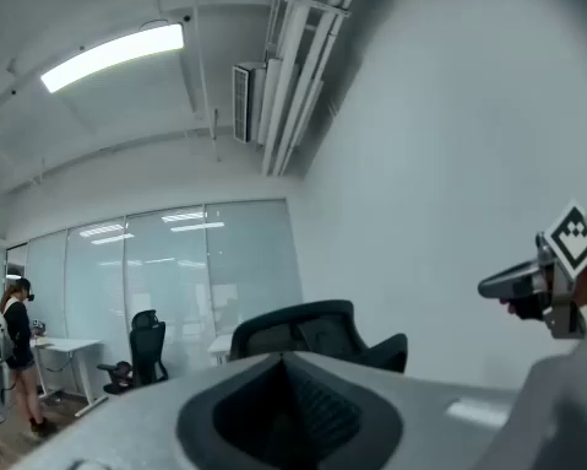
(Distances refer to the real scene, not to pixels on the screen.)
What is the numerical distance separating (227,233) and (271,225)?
21.42 inches

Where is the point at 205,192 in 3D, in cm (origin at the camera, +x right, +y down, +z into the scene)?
(-109.5, -56.7, 217.8)

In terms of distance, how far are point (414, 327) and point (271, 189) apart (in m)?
2.113

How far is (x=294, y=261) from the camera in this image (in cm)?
219.3

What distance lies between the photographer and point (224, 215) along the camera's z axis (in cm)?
215.8

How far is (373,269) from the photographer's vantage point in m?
1.329

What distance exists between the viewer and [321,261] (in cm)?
217.3

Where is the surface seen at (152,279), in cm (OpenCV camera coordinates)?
(-160.2, 46.4, 171.2)

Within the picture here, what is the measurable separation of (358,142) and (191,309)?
2.252 metres

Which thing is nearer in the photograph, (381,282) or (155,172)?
(381,282)

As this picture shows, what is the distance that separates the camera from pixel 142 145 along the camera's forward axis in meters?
2.178

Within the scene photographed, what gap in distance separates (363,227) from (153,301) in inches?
88.82

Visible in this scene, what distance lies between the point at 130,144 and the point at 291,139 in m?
2.374

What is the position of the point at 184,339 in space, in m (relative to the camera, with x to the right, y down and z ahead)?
(-1.186, 1.121, 1.606)

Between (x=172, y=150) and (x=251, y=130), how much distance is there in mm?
1311

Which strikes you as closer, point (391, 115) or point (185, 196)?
point (391, 115)

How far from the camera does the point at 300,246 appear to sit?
2.252 meters

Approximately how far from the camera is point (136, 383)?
877 mm

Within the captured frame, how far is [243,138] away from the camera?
1920mm

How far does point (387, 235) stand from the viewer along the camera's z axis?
1.183 metres

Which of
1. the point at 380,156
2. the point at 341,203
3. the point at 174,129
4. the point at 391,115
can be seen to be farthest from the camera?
the point at 174,129

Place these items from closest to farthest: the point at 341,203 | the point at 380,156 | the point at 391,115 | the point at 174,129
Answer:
the point at 391,115
the point at 380,156
the point at 341,203
the point at 174,129

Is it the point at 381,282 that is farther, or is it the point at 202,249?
the point at 202,249
